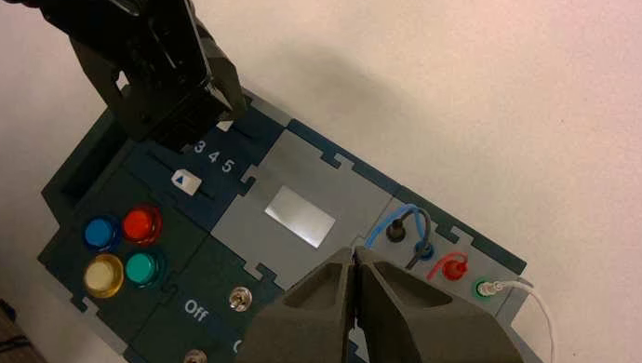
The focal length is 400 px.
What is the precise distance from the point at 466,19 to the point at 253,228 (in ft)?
0.990

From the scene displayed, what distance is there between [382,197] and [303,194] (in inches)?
2.28

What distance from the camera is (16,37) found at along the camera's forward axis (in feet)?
1.629

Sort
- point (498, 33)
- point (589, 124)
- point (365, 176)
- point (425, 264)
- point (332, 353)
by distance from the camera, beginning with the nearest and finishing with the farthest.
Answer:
point (332, 353) → point (425, 264) → point (365, 176) → point (589, 124) → point (498, 33)

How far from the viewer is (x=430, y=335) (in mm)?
74

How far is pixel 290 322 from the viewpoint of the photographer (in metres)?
0.080

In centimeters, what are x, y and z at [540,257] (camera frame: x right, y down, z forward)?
(18.9, 6.5, 33.2)

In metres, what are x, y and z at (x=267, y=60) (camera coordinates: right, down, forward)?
(-0.057, -0.129, 0.427)

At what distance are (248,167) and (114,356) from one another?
0.236m

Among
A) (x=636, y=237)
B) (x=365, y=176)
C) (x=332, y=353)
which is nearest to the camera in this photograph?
(x=332, y=353)

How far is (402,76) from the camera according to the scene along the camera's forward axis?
1.300ft

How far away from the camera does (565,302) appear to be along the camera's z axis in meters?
0.320

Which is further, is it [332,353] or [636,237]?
[636,237]

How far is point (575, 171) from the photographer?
345mm

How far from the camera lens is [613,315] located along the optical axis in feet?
1.021

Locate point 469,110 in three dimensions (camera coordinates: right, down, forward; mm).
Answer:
(142, -68, 376)

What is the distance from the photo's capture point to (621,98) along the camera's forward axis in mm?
354

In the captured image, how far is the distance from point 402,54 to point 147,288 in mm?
316

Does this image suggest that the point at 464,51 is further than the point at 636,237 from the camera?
Yes

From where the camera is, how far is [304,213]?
29.0 centimetres

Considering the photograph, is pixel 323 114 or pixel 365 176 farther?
pixel 323 114

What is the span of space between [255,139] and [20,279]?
310mm

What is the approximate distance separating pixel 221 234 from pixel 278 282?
2.23 inches
